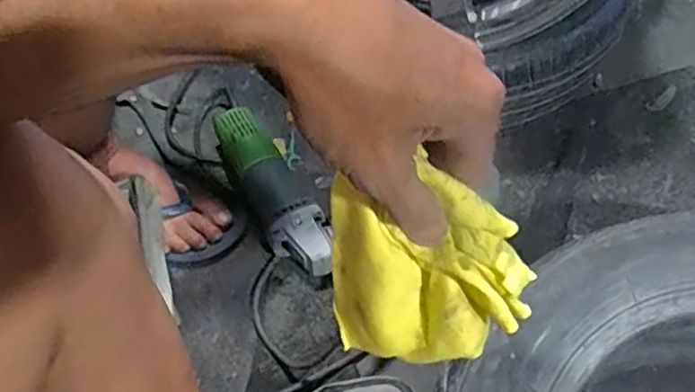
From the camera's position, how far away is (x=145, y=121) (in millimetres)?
873

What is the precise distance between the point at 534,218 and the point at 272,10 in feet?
2.068

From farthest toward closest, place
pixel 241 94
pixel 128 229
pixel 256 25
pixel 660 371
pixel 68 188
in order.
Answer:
pixel 241 94 → pixel 660 371 → pixel 128 229 → pixel 68 188 → pixel 256 25

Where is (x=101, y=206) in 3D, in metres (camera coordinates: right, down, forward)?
(-0.109, 0.005, 0.286)

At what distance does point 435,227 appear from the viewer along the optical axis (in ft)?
0.947

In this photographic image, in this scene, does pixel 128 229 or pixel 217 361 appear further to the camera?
pixel 217 361

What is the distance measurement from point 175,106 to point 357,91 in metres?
0.725

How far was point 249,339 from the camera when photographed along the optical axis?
70.1 centimetres

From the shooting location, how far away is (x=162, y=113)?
88.6cm

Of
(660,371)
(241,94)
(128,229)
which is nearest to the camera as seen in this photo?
(128,229)

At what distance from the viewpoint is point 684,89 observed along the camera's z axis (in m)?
0.878

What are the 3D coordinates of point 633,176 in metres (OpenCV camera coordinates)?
(0.356, -0.024, 0.800)

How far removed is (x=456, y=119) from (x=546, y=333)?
1.067 feet

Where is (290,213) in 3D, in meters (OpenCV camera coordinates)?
(-0.062, 0.019, 0.702)

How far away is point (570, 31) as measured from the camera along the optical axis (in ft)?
2.382

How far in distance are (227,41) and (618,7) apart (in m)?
0.711

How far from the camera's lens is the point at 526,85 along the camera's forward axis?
0.749 meters

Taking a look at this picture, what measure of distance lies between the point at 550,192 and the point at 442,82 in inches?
23.39

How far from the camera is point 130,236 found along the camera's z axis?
313 mm

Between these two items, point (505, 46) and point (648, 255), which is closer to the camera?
point (648, 255)

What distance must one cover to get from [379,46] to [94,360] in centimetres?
20.7

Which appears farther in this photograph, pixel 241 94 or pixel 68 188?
pixel 241 94

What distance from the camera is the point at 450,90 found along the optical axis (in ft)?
0.753
